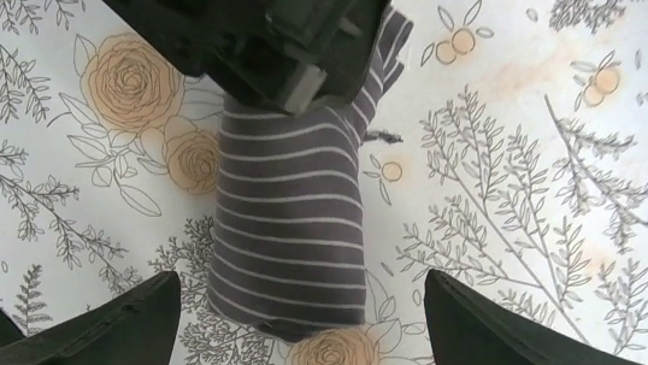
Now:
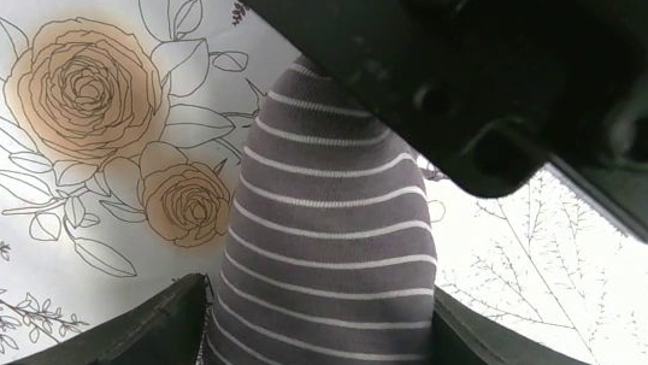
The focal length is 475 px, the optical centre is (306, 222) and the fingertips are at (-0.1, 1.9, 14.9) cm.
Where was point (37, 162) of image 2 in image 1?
[99, 130]
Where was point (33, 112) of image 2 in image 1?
[97, 96]
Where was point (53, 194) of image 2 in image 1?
[107, 153]
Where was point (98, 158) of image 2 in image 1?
[136, 127]
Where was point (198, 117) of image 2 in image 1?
[204, 98]
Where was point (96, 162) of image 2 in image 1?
[136, 130]
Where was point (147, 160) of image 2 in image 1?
[169, 129]
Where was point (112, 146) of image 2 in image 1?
[146, 119]
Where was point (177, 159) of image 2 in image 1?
[190, 128]
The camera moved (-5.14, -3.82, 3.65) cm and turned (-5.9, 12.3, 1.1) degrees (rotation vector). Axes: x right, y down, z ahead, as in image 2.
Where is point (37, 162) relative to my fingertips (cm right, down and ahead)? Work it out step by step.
In image 1: (99, 130)
Lens distortion: small
With the camera's turn undone = (99, 130) rotated by (5.9, -12.3, -1.1) degrees = (-48, 68)
Disparity in y = 68 - 162 = -94 px
Pixels from centre = 68 - 222 = -154 px
Depth = (focal length * move down - pixels from centre * move ahead) / disparity = (475 * (-3.82) - (-154) * 3.65) / (-94) = (-1814.5 - (-562.1)) / (-94) = -1252.4 / (-94) = 13.3 cm
Right of the camera = (x - centre x) * depth / focal length = (37 - 306) * 13.3 / 475 = -7.5 cm
Down from the camera = (y - centre y) * depth / focal length = (162 - 222) * 13.3 / 475 = -1.7 cm
From the fingertips = (right, down, depth) - fingertips = (-7.5, -1.7, 13.3) - (-0.1, 1.9, 14.9) = (-7.4, -3.6, -1.6) cm
Between the fingers? no
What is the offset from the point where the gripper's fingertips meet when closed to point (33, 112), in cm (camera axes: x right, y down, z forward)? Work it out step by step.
In image 1: (97, 96)
Lens distortion: small
With the camera's turn undone = (97, 96) rotated by (5.9, -12.3, -1.1) degrees = (-54, 26)
Disparity in x = -54 - 33 = -87 px
Pixels from centre = -54 - 306 = -360 px
Depth = (focal length * move right - pixels from centre * move ahead) / disparity = (475 * (-5.14) - (-360) * 3.65) / (-87) = (-2441.5 - (-1314)) / (-87) = -1127.5 / (-87) = 13.0 cm
Right of the camera = (x - centre x) * depth / focal length = (33 - 306) * 13.0 / 475 = -7.5 cm
Down from the camera = (y - centre y) * depth / focal length = (112 - 222) * 13.0 / 475 = -3.0 cm
From the fingertips = (right, down, depth) - fingertips = (-7.5, -3.0, 13.0) - (-0.1, 1.9, 14.9) = (-7.4, -4.9, -1.9) cm
Between the fingers? no
